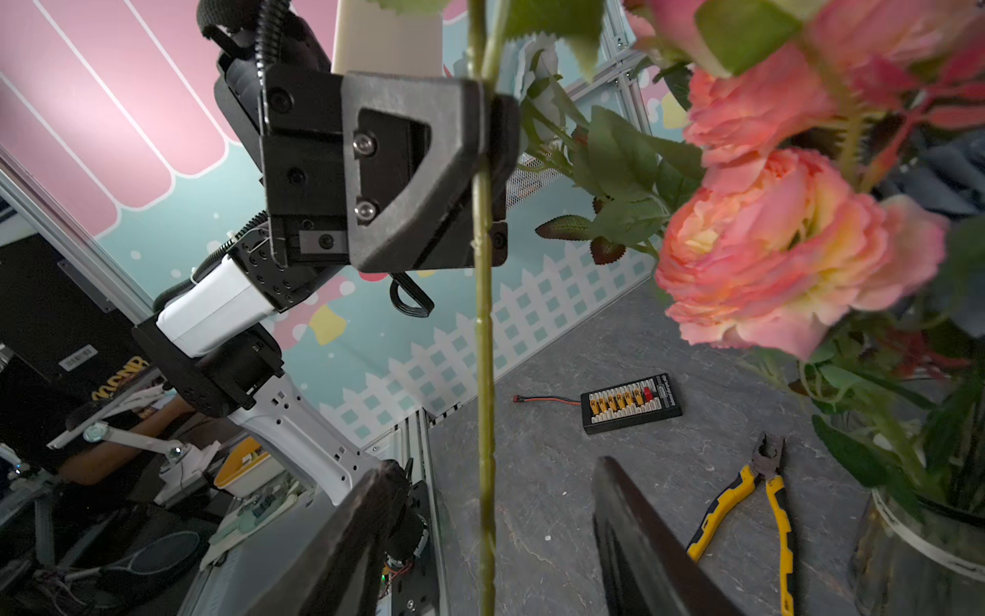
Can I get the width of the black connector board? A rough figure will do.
approximately 0.07 m

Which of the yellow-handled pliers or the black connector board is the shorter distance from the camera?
the yellow-handled pliers

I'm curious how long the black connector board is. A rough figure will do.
approximately 0.14 m

